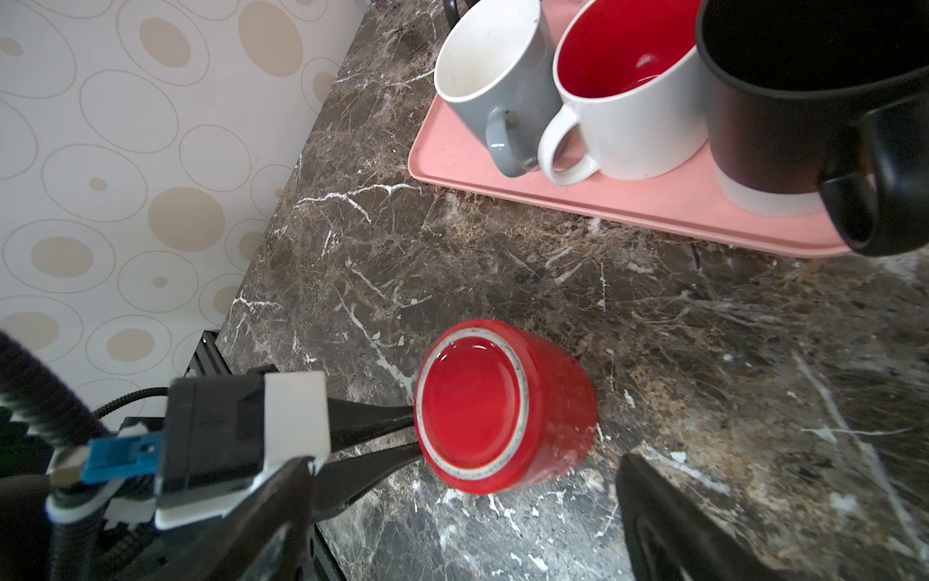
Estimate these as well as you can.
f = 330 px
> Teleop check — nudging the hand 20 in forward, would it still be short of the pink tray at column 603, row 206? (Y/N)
N.
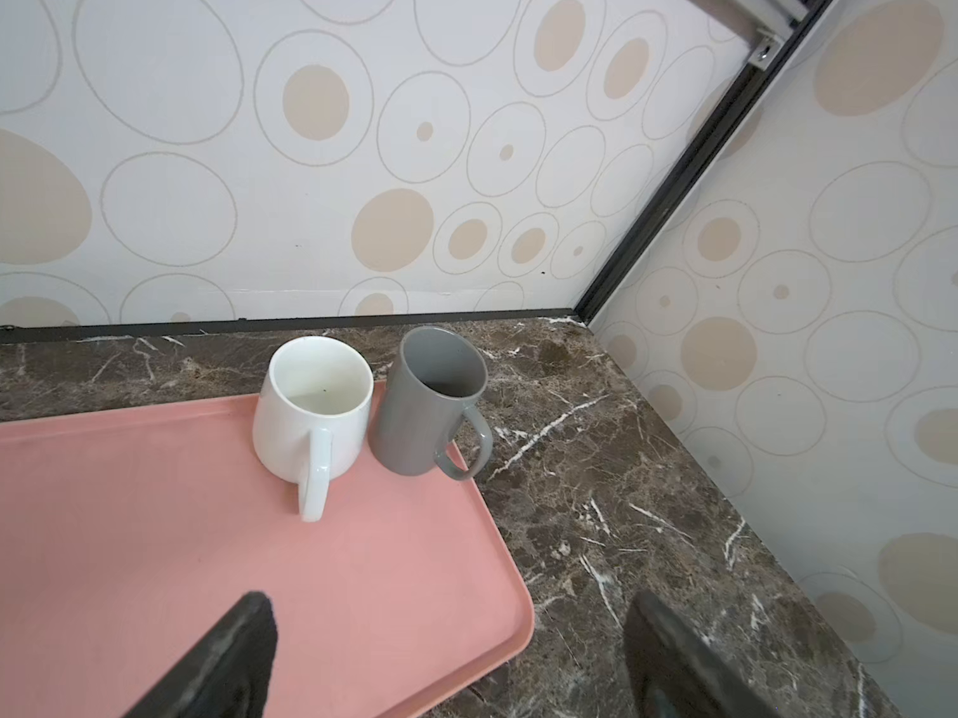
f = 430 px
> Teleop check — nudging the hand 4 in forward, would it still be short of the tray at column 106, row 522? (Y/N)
Y.
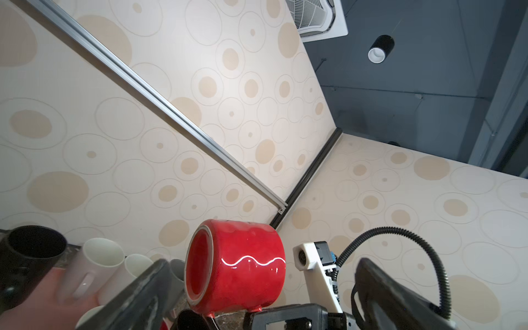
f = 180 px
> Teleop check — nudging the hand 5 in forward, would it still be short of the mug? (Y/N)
N.
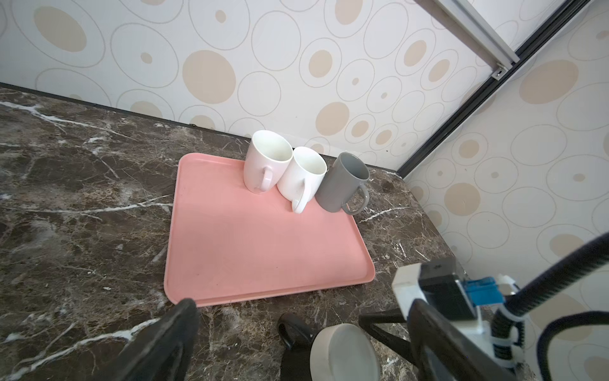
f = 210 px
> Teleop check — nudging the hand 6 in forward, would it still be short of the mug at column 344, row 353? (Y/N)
N.
